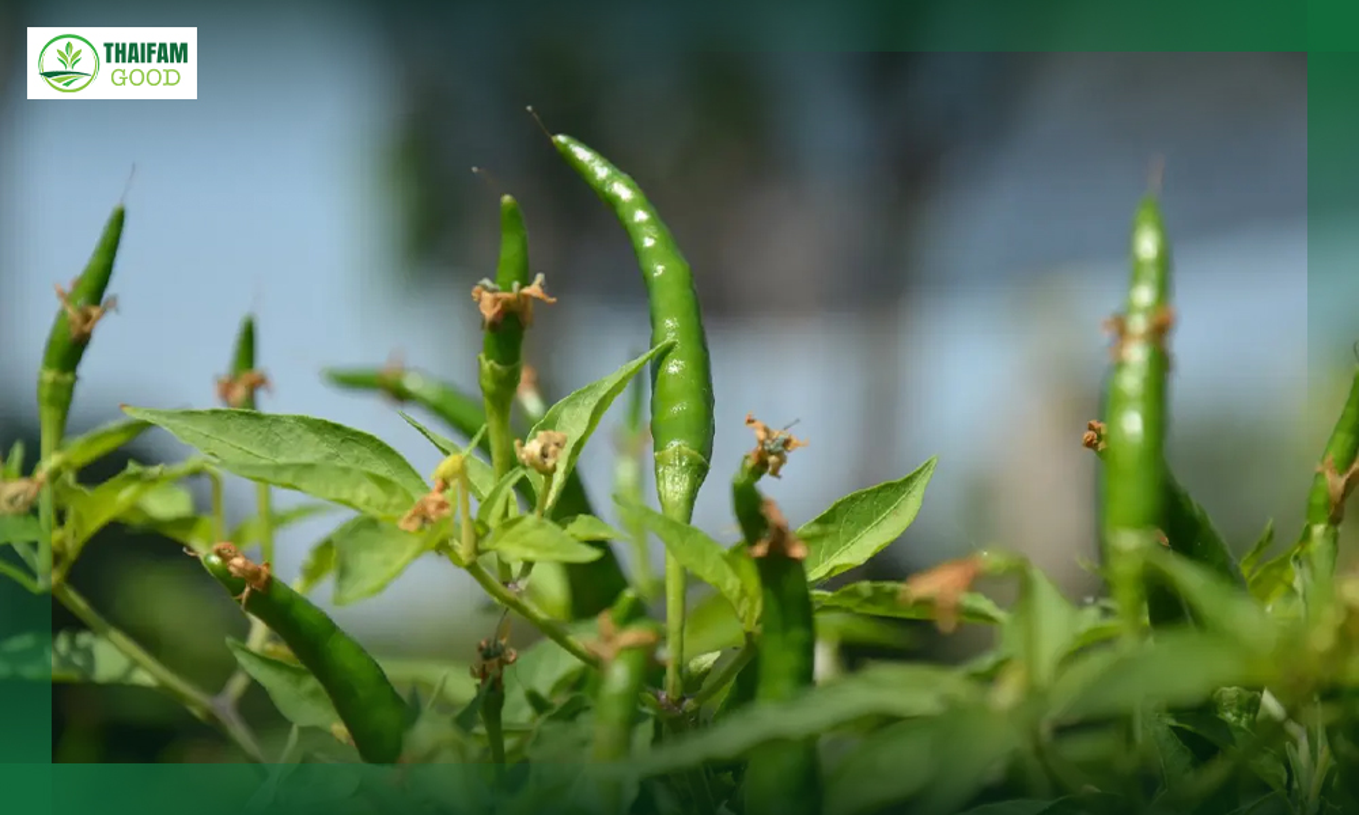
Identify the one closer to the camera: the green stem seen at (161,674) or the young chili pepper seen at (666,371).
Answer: The young chili pepper
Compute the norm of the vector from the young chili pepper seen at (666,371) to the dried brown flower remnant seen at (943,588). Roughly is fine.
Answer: 6 cm
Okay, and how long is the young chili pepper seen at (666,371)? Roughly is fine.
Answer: 7 cm
